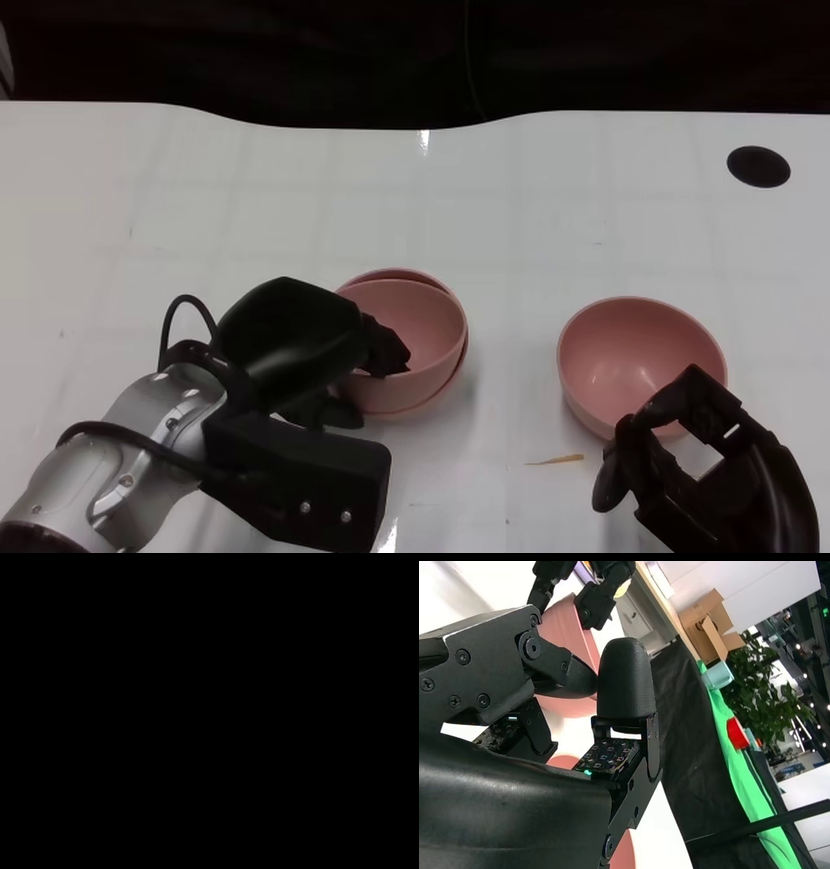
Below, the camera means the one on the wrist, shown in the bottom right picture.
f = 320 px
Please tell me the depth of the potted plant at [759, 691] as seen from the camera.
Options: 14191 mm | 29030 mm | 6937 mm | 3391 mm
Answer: 3391 mm
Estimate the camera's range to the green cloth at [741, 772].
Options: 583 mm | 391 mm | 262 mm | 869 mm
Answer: 869 mm
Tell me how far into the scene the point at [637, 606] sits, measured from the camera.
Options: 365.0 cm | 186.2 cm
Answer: 186.2 cm
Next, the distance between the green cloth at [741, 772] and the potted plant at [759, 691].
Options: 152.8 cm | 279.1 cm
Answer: 279.1 cm
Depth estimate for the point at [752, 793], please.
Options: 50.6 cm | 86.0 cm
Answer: 86.0 cm
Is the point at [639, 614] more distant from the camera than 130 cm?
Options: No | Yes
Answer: Yes
